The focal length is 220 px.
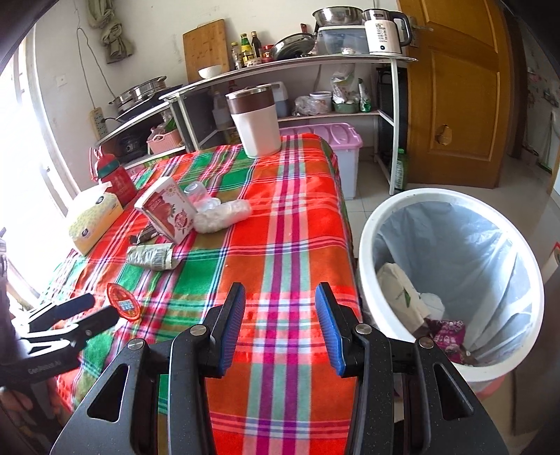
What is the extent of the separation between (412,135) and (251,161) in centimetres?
99.0

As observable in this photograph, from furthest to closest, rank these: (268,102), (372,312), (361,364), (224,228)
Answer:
1. (268,102)
2. (224,228)
3. (372,312)
4. (361,364)

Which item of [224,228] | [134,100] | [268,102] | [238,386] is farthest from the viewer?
[134,100]

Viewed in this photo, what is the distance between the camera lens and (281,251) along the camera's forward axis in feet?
0.699

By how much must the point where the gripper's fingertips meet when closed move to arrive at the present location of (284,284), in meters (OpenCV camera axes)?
(0.005, 0.006, 0.056)

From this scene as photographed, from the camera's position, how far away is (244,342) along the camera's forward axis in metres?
0.149

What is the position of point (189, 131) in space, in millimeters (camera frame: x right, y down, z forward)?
(-452, -529, 942)

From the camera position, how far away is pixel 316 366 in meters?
0.127

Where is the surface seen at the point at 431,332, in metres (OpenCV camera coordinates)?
(0.173, 0.110, 0.181)

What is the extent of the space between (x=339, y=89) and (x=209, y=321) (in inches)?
46.72

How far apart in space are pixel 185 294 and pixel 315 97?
3.863ft

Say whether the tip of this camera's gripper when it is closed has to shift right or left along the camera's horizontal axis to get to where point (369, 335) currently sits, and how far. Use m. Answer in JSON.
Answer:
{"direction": "right", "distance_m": 0.035}

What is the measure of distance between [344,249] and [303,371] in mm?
119

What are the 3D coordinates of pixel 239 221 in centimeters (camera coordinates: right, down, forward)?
(-4.6, -1.6, 25.0)

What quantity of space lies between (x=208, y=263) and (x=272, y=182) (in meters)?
0.155

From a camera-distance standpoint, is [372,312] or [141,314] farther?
[141,314]

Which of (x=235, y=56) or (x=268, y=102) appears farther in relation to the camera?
(x=235, y=56)

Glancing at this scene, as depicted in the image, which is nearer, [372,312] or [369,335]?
[369,335]

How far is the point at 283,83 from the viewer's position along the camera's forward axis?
3.455 ft

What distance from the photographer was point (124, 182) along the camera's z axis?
38.6cm

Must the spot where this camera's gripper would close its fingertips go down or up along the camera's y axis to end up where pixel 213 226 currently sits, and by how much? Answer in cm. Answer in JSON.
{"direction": "up", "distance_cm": 4.7}

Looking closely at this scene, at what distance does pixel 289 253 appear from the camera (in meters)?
0.209

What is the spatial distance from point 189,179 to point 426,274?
45.6cm

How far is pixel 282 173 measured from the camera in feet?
1.078

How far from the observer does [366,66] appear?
0.891 m

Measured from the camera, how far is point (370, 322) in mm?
152

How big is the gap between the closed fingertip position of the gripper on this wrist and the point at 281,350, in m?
0.048
